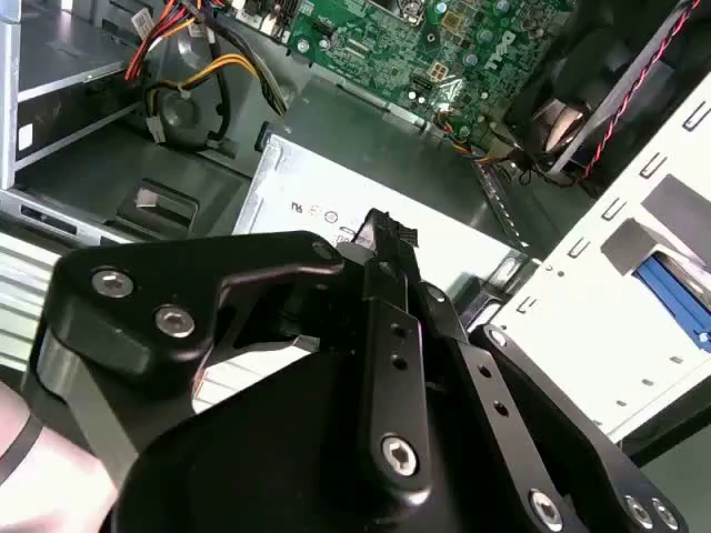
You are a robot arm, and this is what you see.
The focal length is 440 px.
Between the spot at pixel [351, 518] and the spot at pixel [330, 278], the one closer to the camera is the spot at pixel [351, 518].
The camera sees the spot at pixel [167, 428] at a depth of 6.7 cm.
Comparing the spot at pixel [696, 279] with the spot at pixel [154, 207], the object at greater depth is the spot at pixel [696, 279].
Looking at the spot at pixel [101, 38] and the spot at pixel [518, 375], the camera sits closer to the spot at pixel [518, 375].
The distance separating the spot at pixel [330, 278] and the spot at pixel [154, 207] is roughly 14.9 cm.
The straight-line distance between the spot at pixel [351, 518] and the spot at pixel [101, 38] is 34.0 cm.
